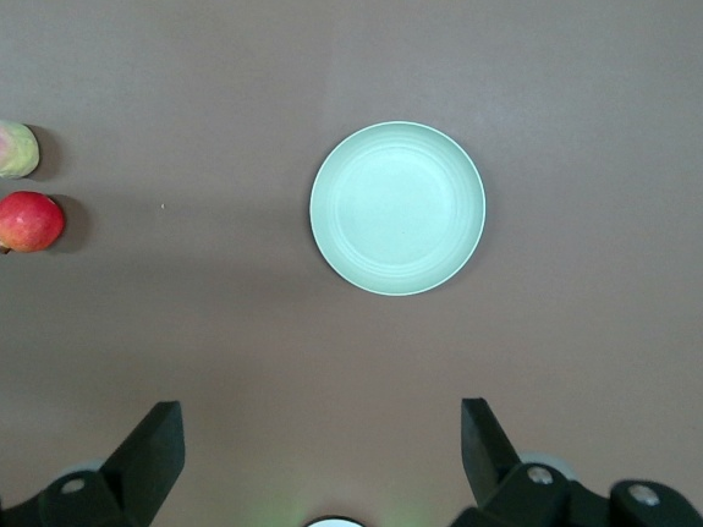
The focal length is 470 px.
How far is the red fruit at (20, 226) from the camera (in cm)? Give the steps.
Actual span ≈ 7.8 cm
Edge pixels: (3, 244), (49, 198)
Apparent span = √((49 − 3)² + (244 − 198)²) = 65 px
Distance from the camera = focal length × actual span ÷ apparent span = 470 × 7.8 ÷ 65 = 56.4 cm
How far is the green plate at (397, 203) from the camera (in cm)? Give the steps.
Actual span ≈ 22.5 cm
Edge pixels: (397, 121), (397, 295)
Apparent span = 295 − 121 = 174 px
Distance from the camera = focal length × actual span ÷ apparent span = 470 × 22.5 ÷ 174 = 60.8 cm
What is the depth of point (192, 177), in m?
0.630
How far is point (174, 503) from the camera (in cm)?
72.2
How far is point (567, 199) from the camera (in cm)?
61.4
